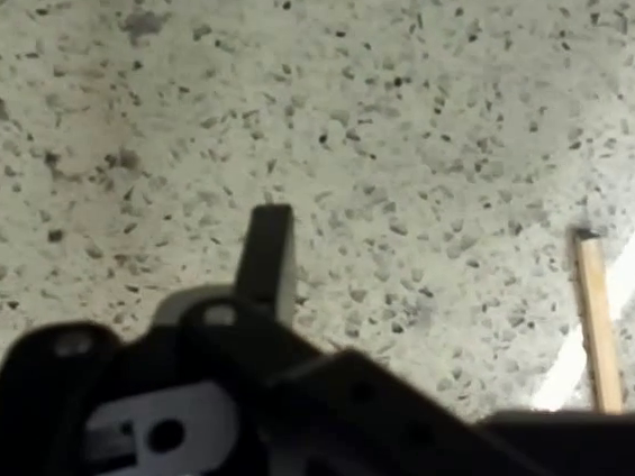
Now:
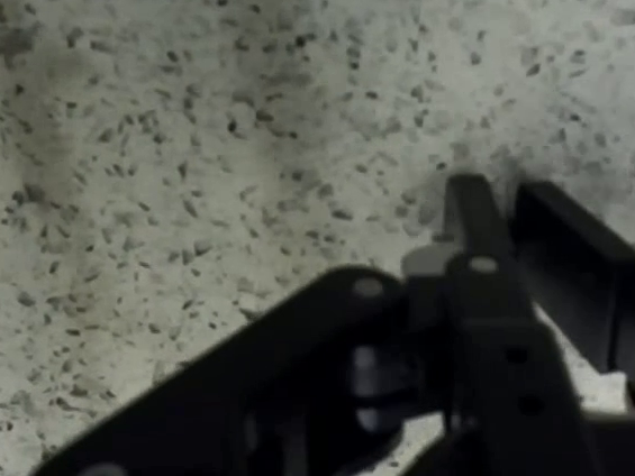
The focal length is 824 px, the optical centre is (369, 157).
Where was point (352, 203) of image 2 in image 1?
[408, 222]
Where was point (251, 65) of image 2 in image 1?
[352, 92]
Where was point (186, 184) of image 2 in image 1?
[270, 179]
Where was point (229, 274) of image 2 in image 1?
hidden
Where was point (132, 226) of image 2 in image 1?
[212, 205]
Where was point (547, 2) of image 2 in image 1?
[597, 96]
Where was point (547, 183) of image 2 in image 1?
moved
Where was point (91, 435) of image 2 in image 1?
on the gripper
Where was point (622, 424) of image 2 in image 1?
on the gripper
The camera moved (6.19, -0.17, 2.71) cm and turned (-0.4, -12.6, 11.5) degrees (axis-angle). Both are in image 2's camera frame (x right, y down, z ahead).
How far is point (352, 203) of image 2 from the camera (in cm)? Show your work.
In image 1: (408, 222)
Lens distortion: small
With the camera's turn undone = (408, 222) rotated by (0.4, 12.6, -11.5) degrees = (606, 190)
Parallax in x = 606 - 352 = 254 px
Pixels from centre = 606 - 369 = 237 px
Depth = (focal length * move right - pixels from centre * move ahead) / parallax = (824 * 6.19 - 237 * 2.71) / 254 = (5100.56 - 642.27) / 254 = 4458.29 / 254 = 17.6 cm
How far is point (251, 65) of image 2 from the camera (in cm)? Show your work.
In image 1: (352, 92)
Lens distortion: small
With the camera's turn undone = (352, 92) rotated by (0.4, 12.6, -11.5) degrees = (521, 71)
Parallax in x = 521 - 251 = 270 px
Pixels from centre = 521 - 369 = 152 px
Depth = (focal length * move right - pixels from centre * move ahead) / parallax = (824 * 6.19 - 152 * 2.71) / 270 = (5100.56 - 411.92) / 270 = 4688.64 / 270 = 17.4 cm
